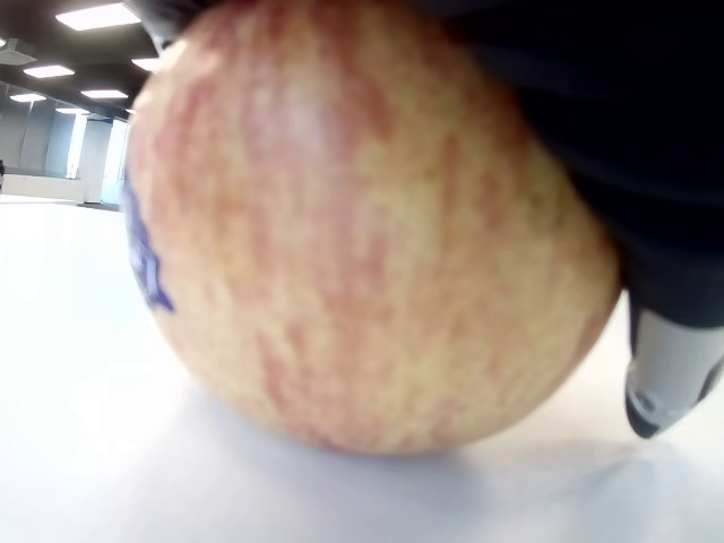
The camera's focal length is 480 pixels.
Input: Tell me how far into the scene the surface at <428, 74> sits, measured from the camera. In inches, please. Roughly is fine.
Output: 2
